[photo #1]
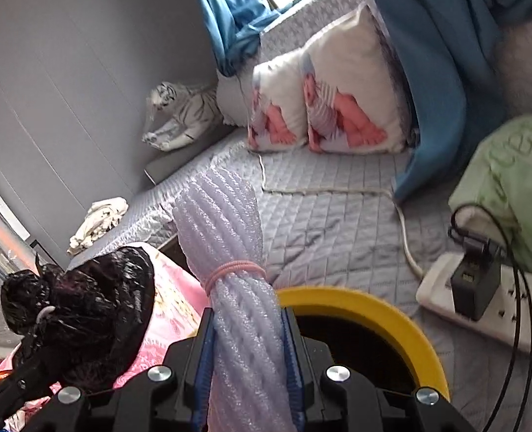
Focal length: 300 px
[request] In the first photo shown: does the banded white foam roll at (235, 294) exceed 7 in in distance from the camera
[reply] no
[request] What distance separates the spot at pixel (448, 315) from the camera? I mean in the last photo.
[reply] 10.3 in
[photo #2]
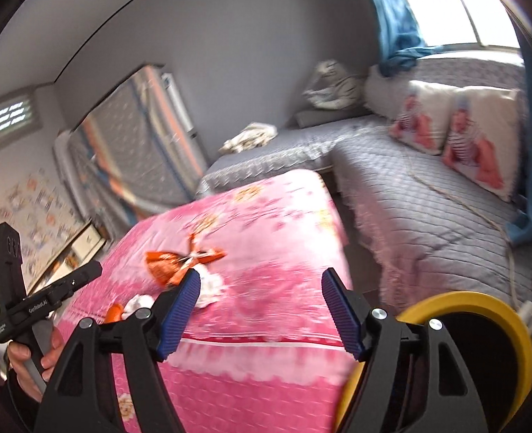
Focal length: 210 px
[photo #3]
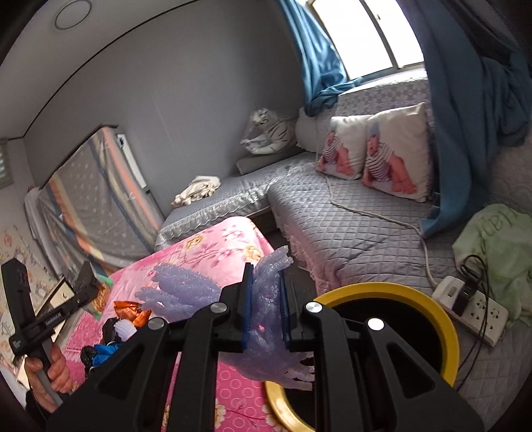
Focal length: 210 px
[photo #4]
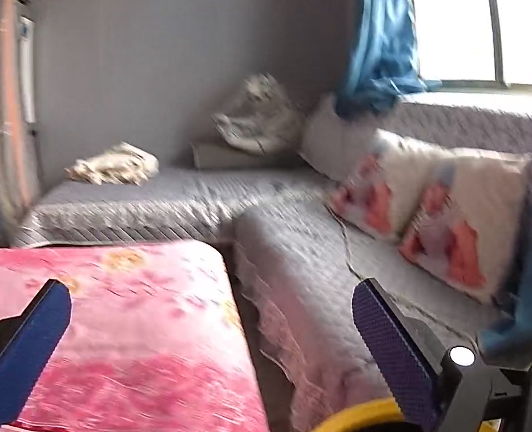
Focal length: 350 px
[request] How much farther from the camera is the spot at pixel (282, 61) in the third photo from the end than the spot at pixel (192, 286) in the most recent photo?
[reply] 46.6 in
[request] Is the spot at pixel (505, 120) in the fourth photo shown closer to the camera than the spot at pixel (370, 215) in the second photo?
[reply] no
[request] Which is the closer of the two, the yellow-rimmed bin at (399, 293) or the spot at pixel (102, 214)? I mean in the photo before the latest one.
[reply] the yellow-rimmed bin at (399, 293)
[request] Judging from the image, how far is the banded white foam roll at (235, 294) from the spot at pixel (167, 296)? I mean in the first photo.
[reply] 20.0 in
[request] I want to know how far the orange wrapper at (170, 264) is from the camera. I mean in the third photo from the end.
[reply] 13.6 in
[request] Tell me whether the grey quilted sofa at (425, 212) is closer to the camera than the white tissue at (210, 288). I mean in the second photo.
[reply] no
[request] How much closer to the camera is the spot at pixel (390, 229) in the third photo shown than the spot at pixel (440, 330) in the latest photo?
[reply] 3.9 in
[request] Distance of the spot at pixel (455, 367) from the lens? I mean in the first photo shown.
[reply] 8.7 in
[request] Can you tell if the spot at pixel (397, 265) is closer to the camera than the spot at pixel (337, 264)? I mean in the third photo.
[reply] yes
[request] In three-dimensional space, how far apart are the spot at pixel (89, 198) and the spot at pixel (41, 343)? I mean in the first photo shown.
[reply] 93.7 in
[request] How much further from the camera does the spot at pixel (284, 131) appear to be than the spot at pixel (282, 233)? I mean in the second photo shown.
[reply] 62.9 in
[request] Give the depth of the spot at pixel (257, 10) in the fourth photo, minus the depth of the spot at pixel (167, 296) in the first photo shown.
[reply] 63.7 in
